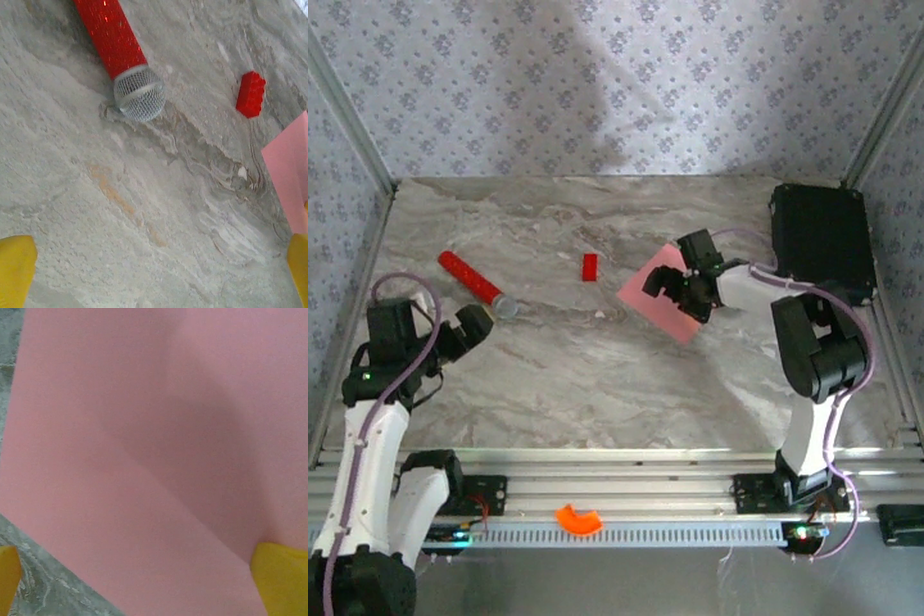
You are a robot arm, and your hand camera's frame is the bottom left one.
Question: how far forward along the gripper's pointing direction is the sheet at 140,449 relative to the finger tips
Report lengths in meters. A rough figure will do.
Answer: 0.03 m or so.

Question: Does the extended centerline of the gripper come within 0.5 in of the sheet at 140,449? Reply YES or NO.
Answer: NO

